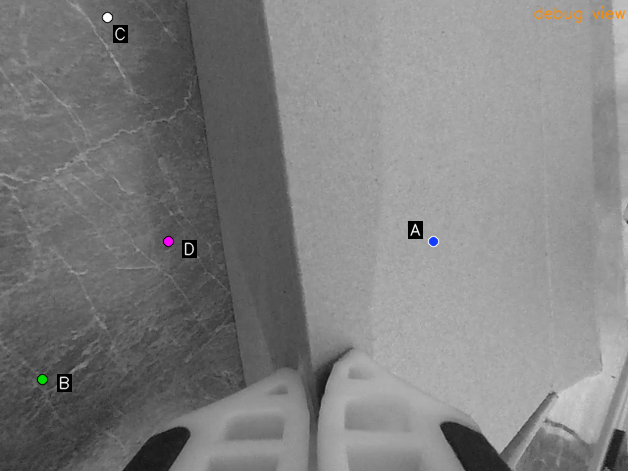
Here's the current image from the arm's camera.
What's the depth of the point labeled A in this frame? Roughly 11.4 cm.
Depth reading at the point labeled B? Roughly 8.3 cm.
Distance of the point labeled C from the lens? Roughly 9.1 cm.
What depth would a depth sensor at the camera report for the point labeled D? Roughly 10.1 cm.
